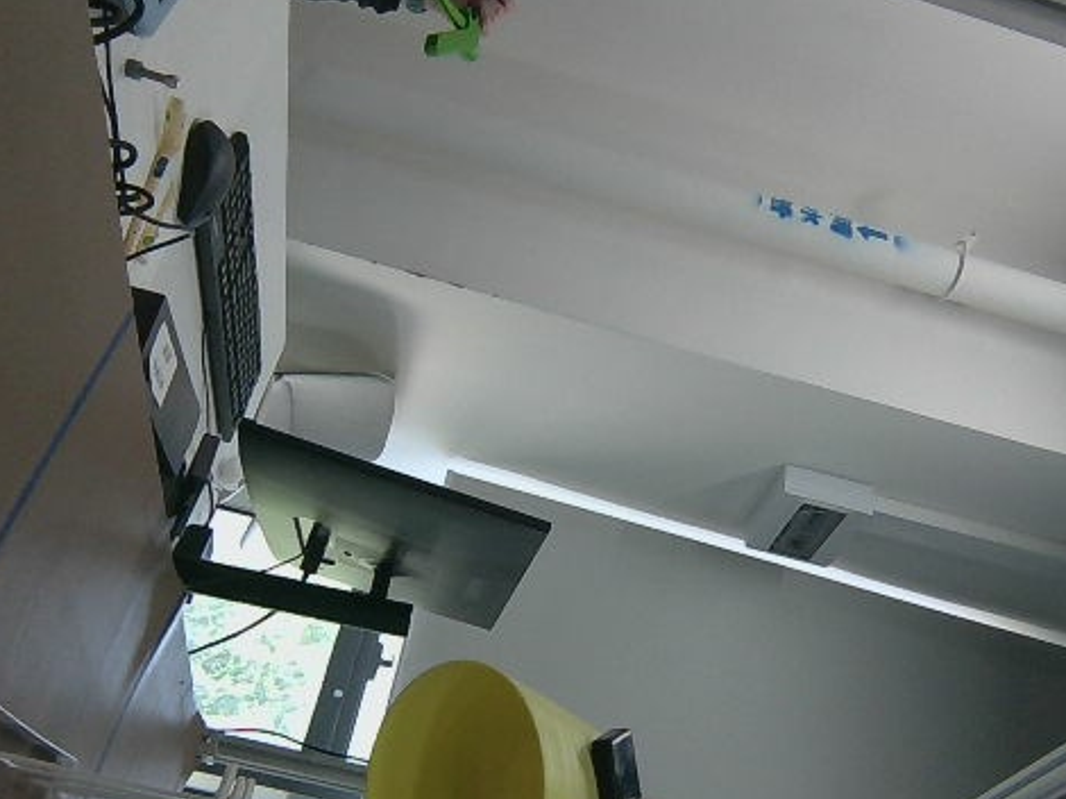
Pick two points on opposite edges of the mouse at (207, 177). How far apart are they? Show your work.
Real span ≈ 10.0 cm
Edges: (201, 223), (214, 124)
Span in pixels = √((214 - 201)² + (223 - 124)²) = 100 px
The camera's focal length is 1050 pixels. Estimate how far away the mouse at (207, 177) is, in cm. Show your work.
Depth = focal length · real span / span in pixels = 1050 · 10.0 / 100 = 105.0 cm
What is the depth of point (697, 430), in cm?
265.5
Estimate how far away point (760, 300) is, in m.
2.52
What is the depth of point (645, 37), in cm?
255.4
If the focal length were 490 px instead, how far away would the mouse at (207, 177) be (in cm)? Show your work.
Depth = focal length · real span / span in pixels = 490 · 10.0 / 100 = 49.0 cm
